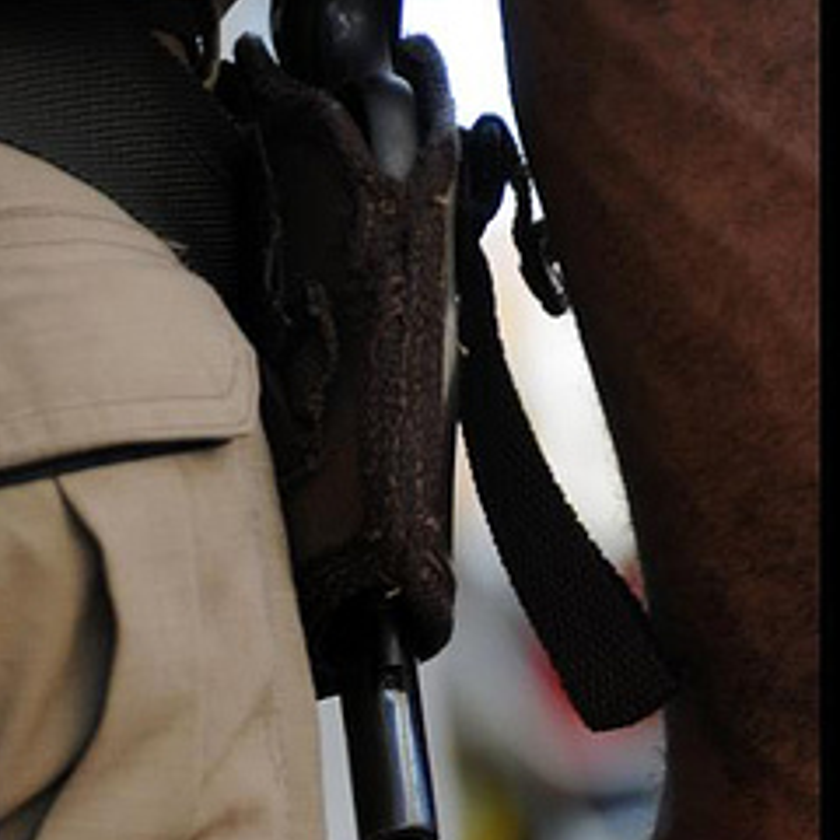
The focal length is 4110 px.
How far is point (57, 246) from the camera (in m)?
0.775
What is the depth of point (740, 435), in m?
0.835
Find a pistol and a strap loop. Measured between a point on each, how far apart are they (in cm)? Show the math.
Pistol: pixel (355, 57), depth ~ 85.8 cm
Strap loop: pixel (523, 474), depth ~ 87.3 cm
Offset across the image ~ 9.4 cm
Depth offset = 87.3 - 85.8 = 1.5 cm
Straight-line distance = sqrt(offset across the image**2 + depth offset**2) = sqrt(9.4**2 + 1.5**2) = 9.5 cm
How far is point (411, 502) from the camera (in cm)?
80.7
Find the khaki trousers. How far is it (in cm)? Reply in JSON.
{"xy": [141, 750], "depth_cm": 74.8}
